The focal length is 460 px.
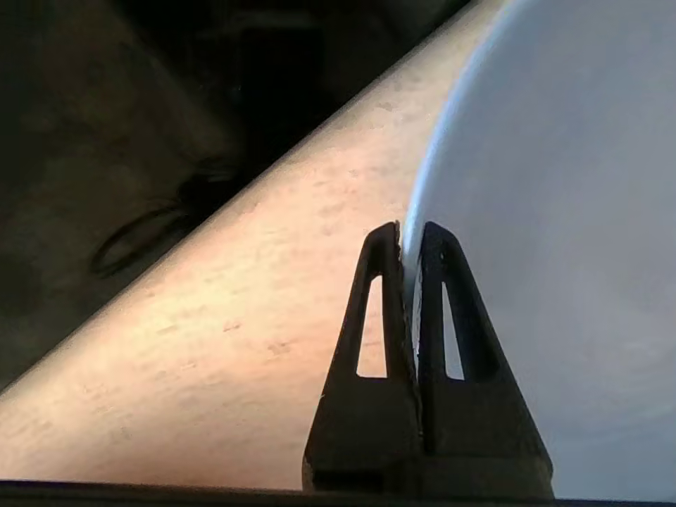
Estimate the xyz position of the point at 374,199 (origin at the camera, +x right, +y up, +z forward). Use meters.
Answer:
(0.010, 0.015, 0.126)

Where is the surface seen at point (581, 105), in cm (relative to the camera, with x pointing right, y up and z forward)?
(7.0, 4.3, 12.9)

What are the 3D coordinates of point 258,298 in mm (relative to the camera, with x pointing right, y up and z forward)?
(-22, -13, 130)

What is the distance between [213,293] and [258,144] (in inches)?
1.69

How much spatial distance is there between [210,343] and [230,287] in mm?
18

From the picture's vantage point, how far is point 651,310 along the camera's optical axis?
15.7 cm

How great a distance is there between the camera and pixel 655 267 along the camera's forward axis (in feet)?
0.498

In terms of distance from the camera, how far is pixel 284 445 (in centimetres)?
15.2

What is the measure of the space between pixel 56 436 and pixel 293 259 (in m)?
0.089

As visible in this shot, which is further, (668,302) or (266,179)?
(668,302)

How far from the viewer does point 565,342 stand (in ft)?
0.504

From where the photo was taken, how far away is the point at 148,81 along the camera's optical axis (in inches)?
5.02

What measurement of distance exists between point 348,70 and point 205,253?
0.201 feet

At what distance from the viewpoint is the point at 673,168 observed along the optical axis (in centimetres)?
14.0

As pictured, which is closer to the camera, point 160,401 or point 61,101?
point 61,101

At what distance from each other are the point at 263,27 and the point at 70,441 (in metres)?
0.131

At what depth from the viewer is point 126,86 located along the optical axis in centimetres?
12.2

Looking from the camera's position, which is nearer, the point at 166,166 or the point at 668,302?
the point at 166,166

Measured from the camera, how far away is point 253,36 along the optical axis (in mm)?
113

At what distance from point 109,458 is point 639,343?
18.4 centimetres

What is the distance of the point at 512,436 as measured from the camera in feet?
0.239
